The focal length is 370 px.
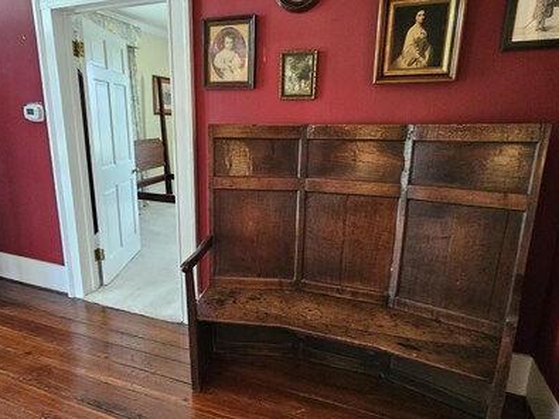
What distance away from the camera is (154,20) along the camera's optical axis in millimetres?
4225

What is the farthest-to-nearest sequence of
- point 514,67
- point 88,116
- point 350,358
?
1. point 88,116
2. point 350,358
3. point 514,67

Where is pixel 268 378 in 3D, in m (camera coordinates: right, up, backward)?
(-0.07, -0.86, -1.87)

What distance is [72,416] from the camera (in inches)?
60.9

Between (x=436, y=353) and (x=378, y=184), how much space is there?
73cm

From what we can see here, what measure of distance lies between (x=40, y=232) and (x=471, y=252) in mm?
2743

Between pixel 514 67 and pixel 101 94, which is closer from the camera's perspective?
pixel 514 67

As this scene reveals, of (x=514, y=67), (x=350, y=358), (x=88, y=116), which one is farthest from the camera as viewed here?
(x=88, y=116)

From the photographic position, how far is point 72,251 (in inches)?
98.4

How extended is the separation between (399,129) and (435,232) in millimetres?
477

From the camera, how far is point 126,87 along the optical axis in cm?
303

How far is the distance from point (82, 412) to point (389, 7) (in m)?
2.25

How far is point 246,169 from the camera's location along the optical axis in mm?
1848

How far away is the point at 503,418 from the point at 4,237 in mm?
3354

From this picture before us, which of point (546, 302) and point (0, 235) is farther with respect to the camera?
point (0, 235)

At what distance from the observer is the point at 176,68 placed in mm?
1954

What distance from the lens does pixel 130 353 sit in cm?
201

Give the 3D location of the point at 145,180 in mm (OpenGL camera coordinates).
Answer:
(-1922, 412, -5043)

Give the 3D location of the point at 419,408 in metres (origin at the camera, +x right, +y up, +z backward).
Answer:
(0.63, -0.90, -1.75)

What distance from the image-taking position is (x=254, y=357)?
1996mm

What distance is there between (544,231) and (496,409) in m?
0.78

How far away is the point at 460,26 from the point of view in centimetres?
159

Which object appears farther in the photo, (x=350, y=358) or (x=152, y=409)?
(x=350, y=358)
